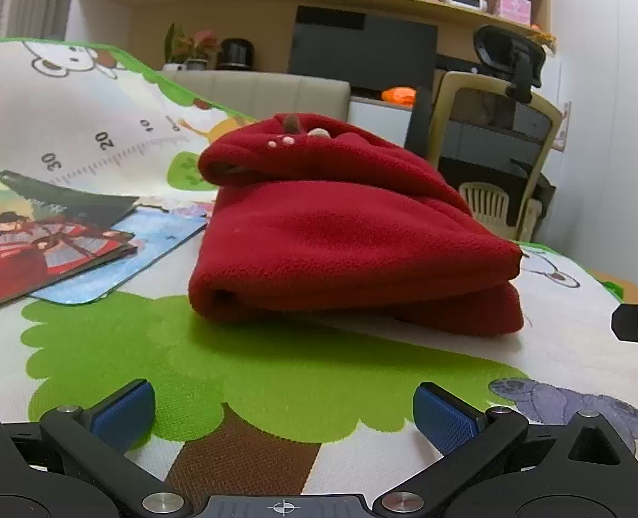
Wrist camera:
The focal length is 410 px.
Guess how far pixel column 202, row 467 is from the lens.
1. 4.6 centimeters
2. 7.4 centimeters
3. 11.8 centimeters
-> 3.
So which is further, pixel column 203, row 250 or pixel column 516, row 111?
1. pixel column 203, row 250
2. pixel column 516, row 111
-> 2.
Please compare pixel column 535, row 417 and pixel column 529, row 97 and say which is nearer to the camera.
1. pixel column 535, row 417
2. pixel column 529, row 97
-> 1.
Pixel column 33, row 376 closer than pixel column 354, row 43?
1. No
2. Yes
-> 2.
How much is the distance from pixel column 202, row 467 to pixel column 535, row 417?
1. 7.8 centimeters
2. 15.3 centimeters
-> 2.
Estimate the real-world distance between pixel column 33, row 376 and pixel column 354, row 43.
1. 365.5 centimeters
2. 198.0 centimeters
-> 2.
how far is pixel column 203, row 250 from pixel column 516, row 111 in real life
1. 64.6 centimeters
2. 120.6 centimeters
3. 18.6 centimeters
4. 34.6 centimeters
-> 2.
